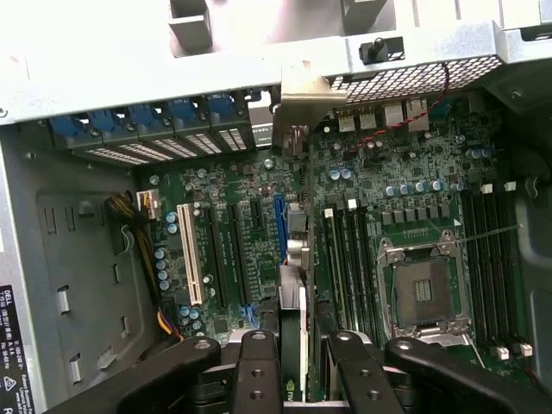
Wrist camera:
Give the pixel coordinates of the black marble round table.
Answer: I can't see the black marble round table here.
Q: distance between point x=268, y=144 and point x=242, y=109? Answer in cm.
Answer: 9.7 cm
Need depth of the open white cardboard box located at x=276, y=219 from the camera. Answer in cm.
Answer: The camera can't see the open white cardboard box from here.
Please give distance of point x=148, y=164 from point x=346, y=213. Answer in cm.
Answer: 17.3 cm
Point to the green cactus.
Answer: I can't spot any green cactus.
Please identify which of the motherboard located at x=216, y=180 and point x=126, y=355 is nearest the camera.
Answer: point x=126, y=355
